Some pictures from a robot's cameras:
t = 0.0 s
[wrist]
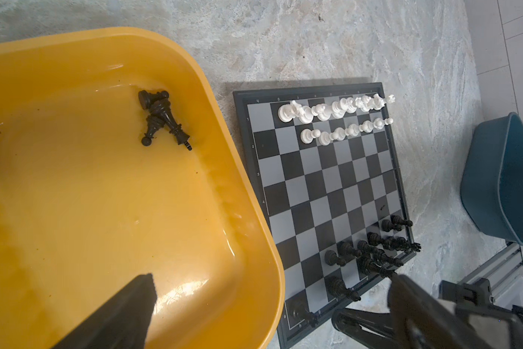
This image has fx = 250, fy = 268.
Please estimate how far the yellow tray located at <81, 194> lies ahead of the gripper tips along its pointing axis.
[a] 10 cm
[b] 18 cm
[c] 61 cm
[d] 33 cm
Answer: a
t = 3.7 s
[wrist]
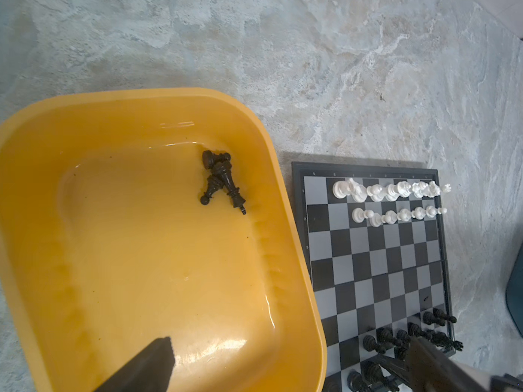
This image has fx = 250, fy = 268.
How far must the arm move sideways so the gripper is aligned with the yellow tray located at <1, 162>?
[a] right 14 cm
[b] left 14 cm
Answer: b
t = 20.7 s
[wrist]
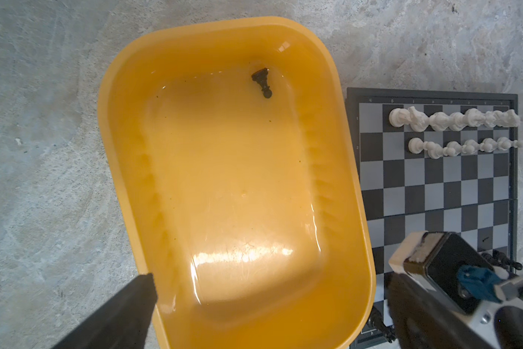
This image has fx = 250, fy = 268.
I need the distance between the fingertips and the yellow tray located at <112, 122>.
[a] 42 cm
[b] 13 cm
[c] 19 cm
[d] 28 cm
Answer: b
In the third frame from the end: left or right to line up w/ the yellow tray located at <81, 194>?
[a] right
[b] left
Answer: b
